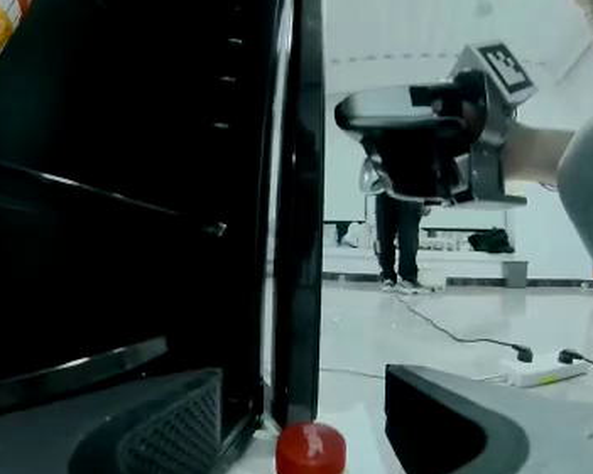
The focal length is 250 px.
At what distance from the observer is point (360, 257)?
2.91 meters

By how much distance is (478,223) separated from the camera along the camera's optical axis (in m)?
2.78

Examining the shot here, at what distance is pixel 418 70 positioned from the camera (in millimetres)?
2930

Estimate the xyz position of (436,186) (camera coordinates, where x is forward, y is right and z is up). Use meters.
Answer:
(0.223, 0.134, 0.049)

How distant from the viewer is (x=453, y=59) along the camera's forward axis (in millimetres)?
2756

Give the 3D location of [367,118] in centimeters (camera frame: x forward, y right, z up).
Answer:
(18.6, 5.5, 9.4)

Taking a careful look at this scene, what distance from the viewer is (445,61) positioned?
2794mm

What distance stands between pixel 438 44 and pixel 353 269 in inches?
123.11

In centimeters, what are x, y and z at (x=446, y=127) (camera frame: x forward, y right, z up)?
(18.5, 12.6, 9.3)

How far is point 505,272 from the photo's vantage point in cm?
245.9

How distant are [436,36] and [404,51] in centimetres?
46.8

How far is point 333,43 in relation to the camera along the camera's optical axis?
2.73 meters

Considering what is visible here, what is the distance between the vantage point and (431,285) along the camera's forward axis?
2108 mm

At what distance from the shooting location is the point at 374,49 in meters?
2.81

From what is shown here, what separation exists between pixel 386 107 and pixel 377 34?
11.403 ft
